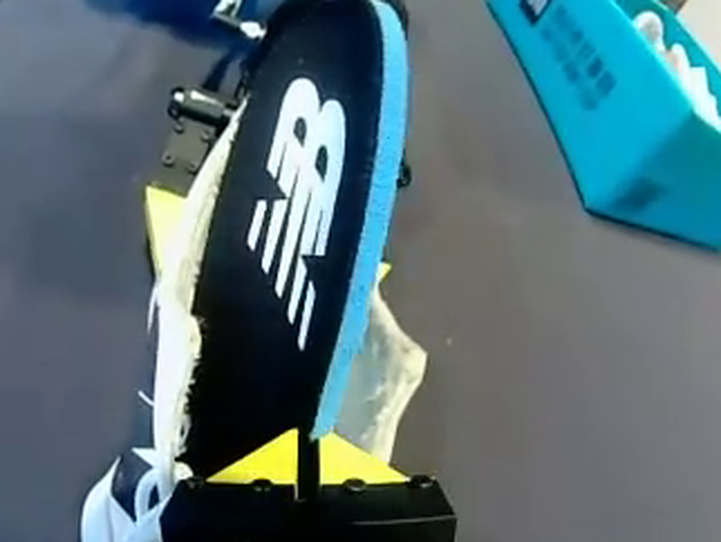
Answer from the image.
Operator: Along the viewing direction, how far away is the spot at (x=594, y=52) in m? Number only.
Robot: 0.377
Operator: Tell me if the spot at (x=126, y=191) is nearer to the camera than 0.4 meters.
Robot: yes
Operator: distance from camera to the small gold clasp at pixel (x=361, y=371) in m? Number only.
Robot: no small gold clasp in view
Operator: Tell me which of the shoe at pixel (x=133, y=502) and the spot at (x=699, y=339) sits nearer to the lens.
Robot: shoe at pixel (x=133, y=502)
